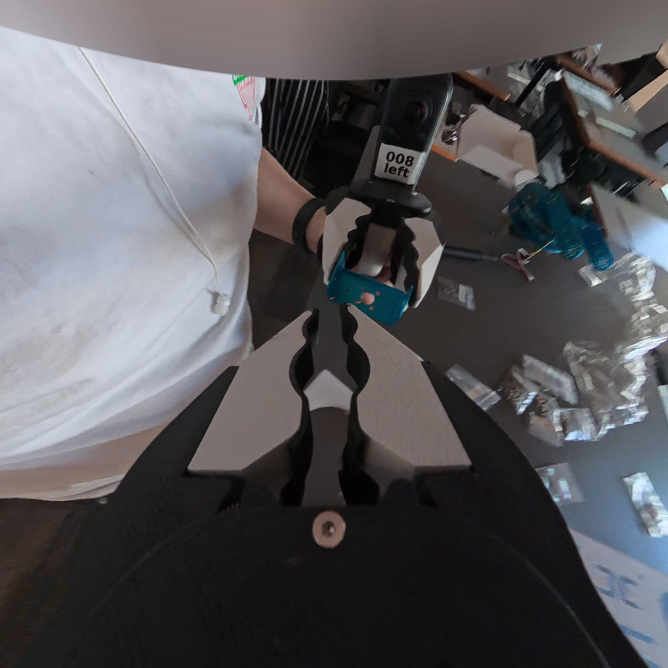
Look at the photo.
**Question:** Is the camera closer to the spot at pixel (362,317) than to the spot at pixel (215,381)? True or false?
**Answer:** false

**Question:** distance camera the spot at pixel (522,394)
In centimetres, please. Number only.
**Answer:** 36.1

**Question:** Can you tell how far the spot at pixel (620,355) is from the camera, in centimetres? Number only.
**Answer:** 44.9

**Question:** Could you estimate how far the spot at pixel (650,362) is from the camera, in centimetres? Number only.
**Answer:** 47.2

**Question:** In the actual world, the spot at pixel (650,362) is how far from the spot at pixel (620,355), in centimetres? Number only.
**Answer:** 7.9

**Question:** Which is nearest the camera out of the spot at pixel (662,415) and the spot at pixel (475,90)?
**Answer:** spot at pixel (662,415)

